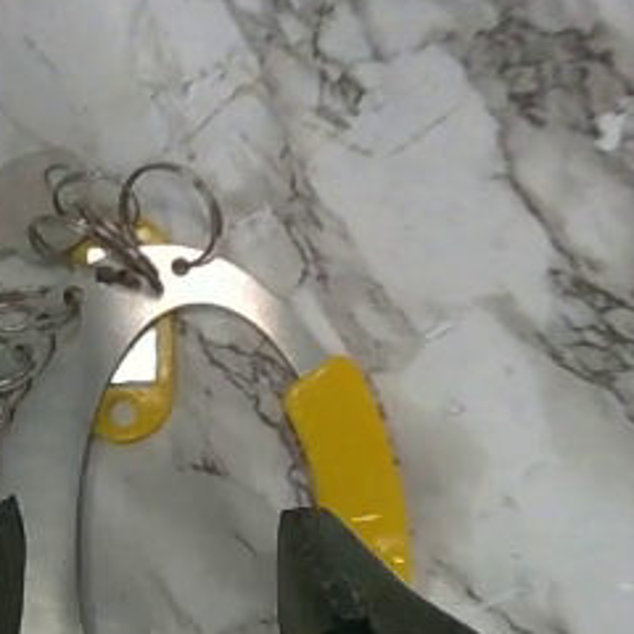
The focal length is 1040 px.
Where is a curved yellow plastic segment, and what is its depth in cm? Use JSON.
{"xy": [336, 418], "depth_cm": 21.9}
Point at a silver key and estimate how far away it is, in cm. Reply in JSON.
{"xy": [19, 194], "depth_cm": 22.8}
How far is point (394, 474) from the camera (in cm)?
21.7
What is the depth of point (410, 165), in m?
0.224
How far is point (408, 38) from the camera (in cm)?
22.6
